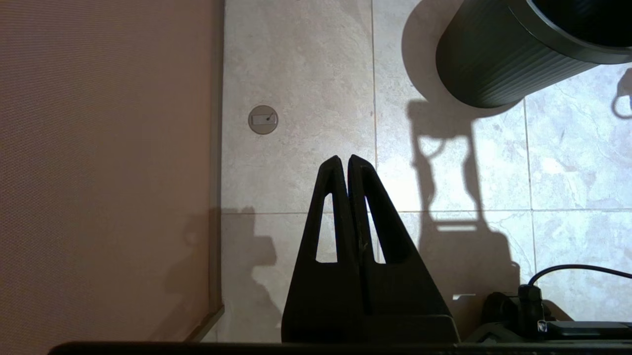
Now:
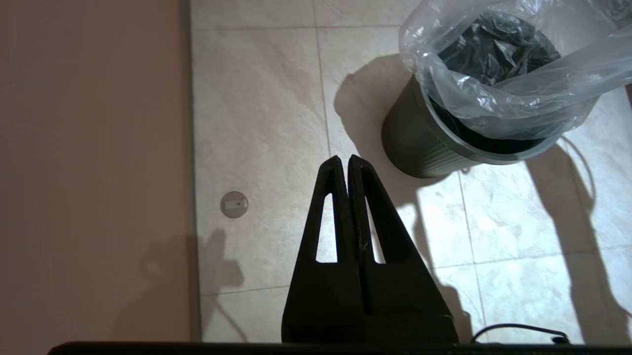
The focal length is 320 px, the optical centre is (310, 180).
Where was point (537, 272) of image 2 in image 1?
[608, 228]
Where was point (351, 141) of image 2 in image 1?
[400, 59]
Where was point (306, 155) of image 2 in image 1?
[346, 71]
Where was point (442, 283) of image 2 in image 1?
[490, 227]
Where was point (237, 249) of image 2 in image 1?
[263, 168]
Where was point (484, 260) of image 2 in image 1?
[543, 207]
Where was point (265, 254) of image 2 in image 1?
[293, 176]
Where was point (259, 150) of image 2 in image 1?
[295, 62]
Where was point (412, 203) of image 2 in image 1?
[465, 136]
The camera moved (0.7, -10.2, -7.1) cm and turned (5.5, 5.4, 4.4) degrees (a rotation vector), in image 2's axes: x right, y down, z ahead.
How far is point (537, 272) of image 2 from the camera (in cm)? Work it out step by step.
Same point in image 1: (608, 228)
Lens distortion: too large to triangulate
Depth: about 72.7 cm
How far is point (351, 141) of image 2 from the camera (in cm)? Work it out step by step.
Same point in image 1: (400, 59)
Lens distortion: small
Without the rotation = (400, 59) rotated by (-5.5, -5.4, -4.4) degrees = (358, 90)
Parallax in y = 90 - 141 = -51 px
Pixels from centre = 90 - 180 = -90 px
Depth = (focal length * move down - pixels from centre * move ahead) / parallax = (320 * (-10.2) - (-90) * (-7.1)) / (-51) = (-3264 - 639) / (-51) = -3903 / (-51) = 76.5 cm
